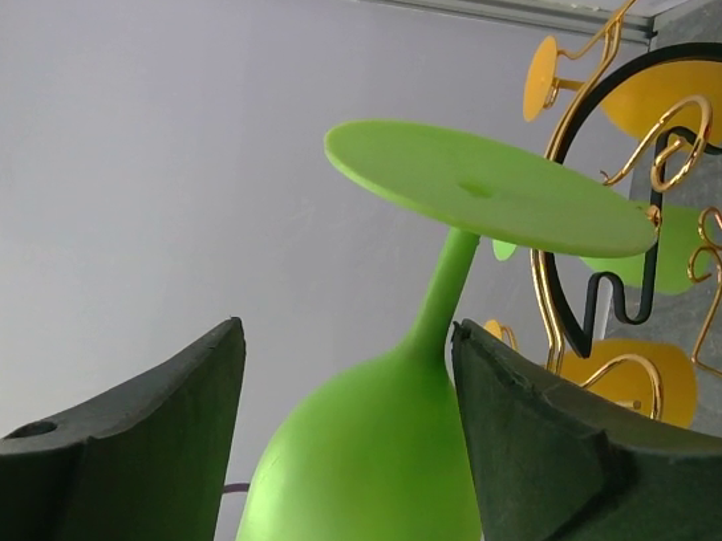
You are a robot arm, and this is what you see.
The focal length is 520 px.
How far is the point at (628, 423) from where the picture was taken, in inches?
3.0 inches.
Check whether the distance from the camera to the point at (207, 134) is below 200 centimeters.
Yes.
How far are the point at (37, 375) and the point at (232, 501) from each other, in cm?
34.8 centimeters.
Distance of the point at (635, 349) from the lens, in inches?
18.0 inches.
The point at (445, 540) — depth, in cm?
14.1 centimeters.
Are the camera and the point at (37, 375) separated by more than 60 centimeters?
Yes.
